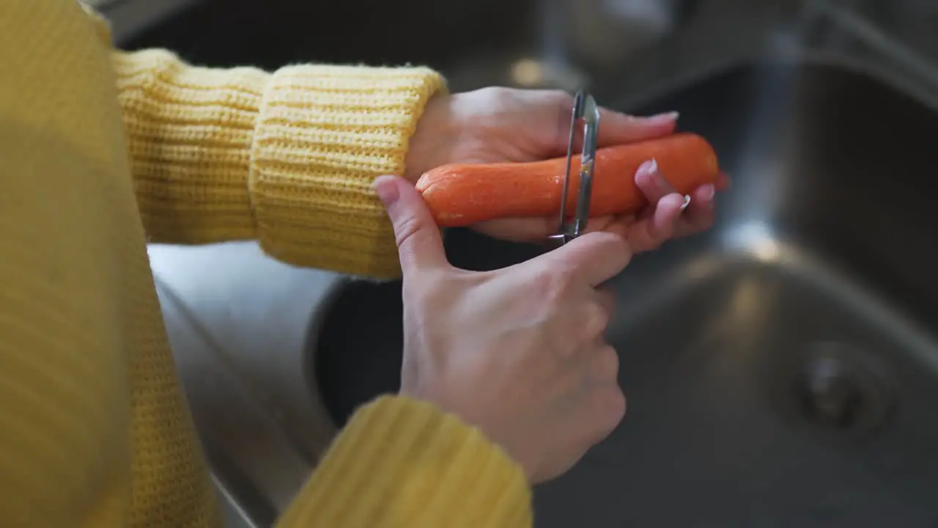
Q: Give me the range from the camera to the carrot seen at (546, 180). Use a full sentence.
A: The camera's distance to the carrot seen at (546, 180) comes out to 678 mm.
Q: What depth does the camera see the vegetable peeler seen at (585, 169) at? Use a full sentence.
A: From the viewpoint of this photo, the vegetable peeler seen at (585, 169) is 676 mm away.
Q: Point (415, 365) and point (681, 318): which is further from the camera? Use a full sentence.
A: Ranking point (415, 365) and point (681, 318) by depth, the farther comes out as point (681, 318).
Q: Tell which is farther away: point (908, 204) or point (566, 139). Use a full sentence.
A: As for point (908, 204) and point (566, 139), the farther away is point (908, 204).
